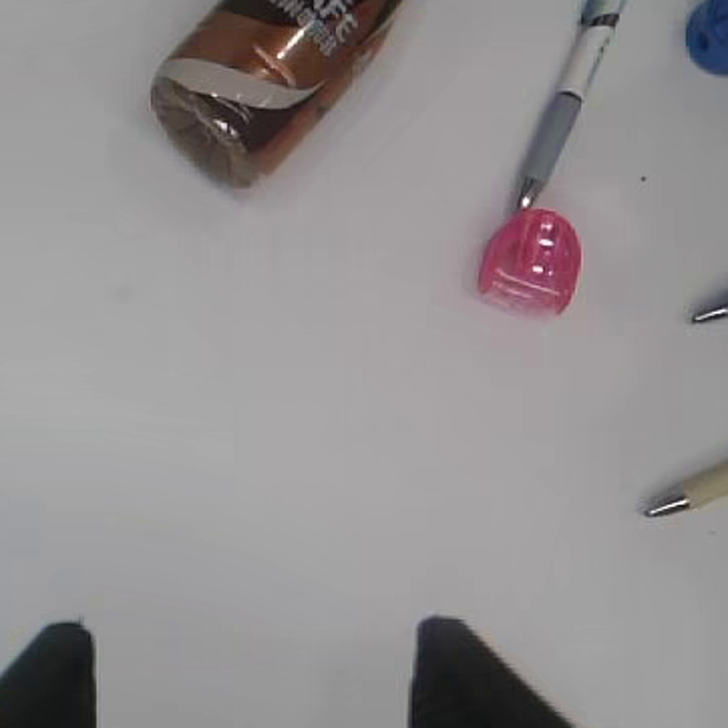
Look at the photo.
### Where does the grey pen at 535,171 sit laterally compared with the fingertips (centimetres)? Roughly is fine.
right 12 centimetres

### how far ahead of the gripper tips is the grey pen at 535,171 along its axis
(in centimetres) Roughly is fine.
32 centimetres

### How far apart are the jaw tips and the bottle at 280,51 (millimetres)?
291 millimetres

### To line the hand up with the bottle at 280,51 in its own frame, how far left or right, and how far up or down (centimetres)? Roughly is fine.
right 1 centimetre / up 7 centimetres

